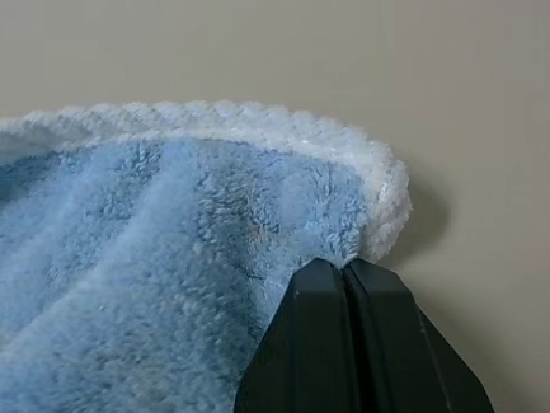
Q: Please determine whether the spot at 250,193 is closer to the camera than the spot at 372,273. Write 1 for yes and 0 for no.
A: 0
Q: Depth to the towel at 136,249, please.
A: 0.095 m.
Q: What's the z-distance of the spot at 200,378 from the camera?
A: 0.079 m.
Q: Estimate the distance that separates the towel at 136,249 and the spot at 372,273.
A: 0.044 m.
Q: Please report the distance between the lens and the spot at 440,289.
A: 0.105 m.
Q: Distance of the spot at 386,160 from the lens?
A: 0.101 m.
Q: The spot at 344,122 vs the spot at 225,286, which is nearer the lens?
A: The spot at 225,286.
